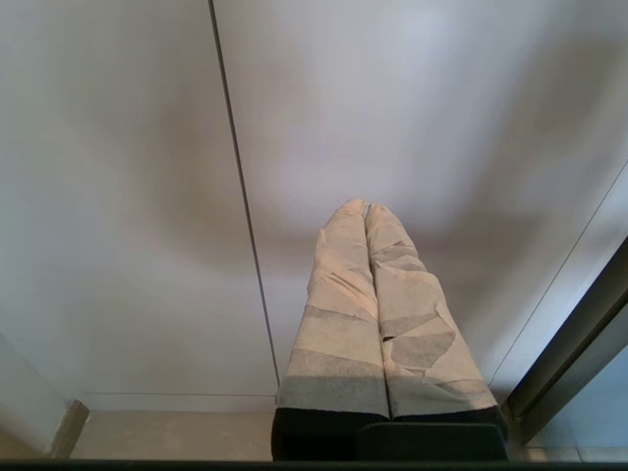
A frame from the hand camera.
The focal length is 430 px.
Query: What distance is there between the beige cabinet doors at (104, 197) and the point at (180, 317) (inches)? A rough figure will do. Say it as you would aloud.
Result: Eleven inches.
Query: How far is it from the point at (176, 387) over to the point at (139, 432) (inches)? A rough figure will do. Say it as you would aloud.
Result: Nine inches.
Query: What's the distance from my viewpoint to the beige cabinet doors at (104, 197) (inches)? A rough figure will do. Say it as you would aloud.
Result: Twenty-one inches.
